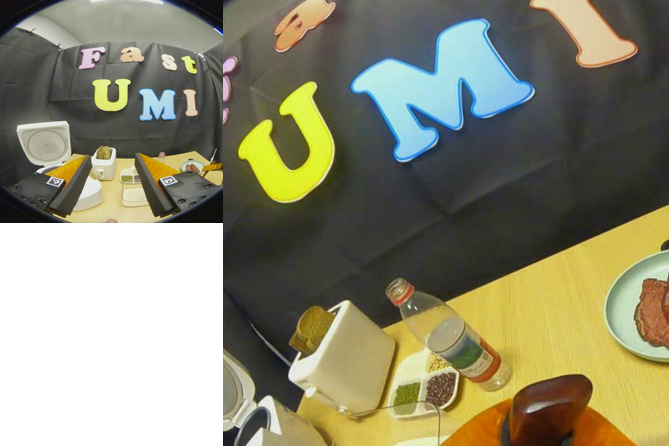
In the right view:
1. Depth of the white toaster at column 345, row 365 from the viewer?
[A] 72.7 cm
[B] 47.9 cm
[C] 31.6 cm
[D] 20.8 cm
[B] 47.9 cm
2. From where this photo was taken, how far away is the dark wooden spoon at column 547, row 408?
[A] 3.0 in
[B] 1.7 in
[A] 3.0 in
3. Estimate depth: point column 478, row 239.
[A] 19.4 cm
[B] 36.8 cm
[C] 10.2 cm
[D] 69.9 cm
[D] 69.9 cm
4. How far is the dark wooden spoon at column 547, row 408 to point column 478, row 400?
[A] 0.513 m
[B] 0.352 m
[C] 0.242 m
[B] 0.352 m
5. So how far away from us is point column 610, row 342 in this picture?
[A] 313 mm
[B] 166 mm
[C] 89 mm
[A] 313 mm
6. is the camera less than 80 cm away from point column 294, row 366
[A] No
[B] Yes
[B] Yes
